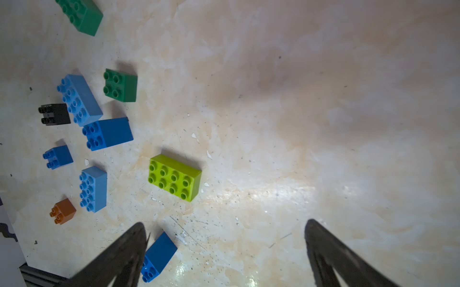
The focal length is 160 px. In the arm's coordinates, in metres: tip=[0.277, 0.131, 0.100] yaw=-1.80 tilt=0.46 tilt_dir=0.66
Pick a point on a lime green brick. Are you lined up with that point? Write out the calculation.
Lime green brick: pixel (176, 177)
Spot straight below the gripper: (255, 174)
Offset right in the picture ≈ -0.086 m
Offset up in the picture ≈ -0.009 m
Picture right, in the arm's axes = (cos(yaw), sin(yaw)) = (cos(-1.80), sin(-1.80)) = (-0.227, -0.974)
Picture up, in the arm's axes = (-sin(yaw), cos(yaw)) = (0.974, -0.227)
Move = offset right × picture right + offset up × picture up = -0.086 × (-0.227, -0.974) + (-0.009) × (0.974, -0.227) = (0.011, 0.086) m
Goal = tip + move = (0.277, 0.131) + (0.011, 0.086) = (0.288, 0.217) m
Length of the move = √(0.011² + 0.086²) = 0.087 m
Lined up (within 0.02 m)? 0.087 ≥ 0.02, so no
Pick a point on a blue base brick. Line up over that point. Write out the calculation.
Blue base brick: pixel (79, 99)
Spot straight below the gripper: (255, 174)
Offset right in the picture ≈ -0.246 m
Offset up in the picture ≈ 0.075 m
Picture right, in the arm's axes = (cos(yaw), sin(yaw)) = (cos(-1.80), sin(-1.80)) = (-0.227, -0.974)
Picture up, in the arm's axes = (-sin(yaw), cos(yaw)) = (0.974, -0.227)
Move = offset right × picture right + offset up × picture up = -0.246 × (-0.227, -0.974) + 0.075 × (0.974, -0.227) = (0.129, 0.223) m
Goal = tip + move = (0.277, 0.131) + (0.129, 0.223) = (0.406, 0.354) m
Length of the move = √(0.129² + 0.223²) = 0.258 m
Lined up already (within 0.02 m)? 0.258 ≥ 0.02, so no
